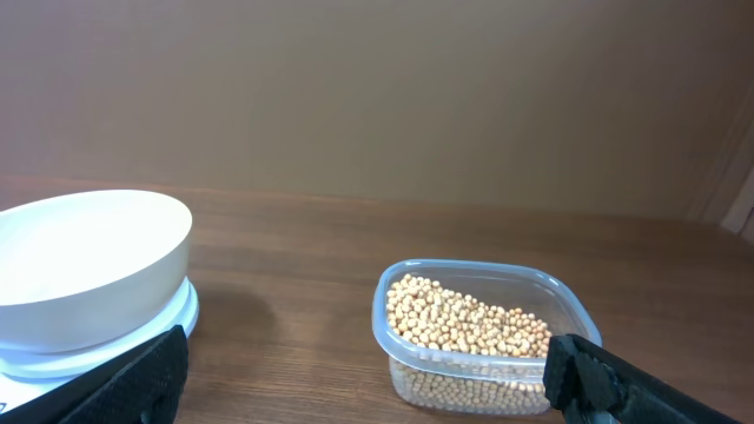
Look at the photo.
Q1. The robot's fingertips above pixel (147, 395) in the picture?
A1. Yes.

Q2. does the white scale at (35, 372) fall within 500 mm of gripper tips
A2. yes

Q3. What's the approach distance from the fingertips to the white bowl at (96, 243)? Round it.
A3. Depth-wise, along the approach, the white bowl at (96, 243) lies in front of the fingers by 24 cm.

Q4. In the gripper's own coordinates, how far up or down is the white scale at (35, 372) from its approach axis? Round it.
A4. For the arm to point straight at the white scale at (35, 372), its up/down shift in the tool frame is 14 cm down.

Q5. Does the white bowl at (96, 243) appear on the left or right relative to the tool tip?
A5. Compared with the jaws, the white bowl at (96, 243) is off to the left.

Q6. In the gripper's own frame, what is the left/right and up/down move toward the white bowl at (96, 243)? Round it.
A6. Aligning the claw with the white bowl at (96, 243) in the gripper's frame takes 27 cm left and 11 cm down.

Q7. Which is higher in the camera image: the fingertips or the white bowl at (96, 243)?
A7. The white bowl at (96, 243) is higher in the camera image.

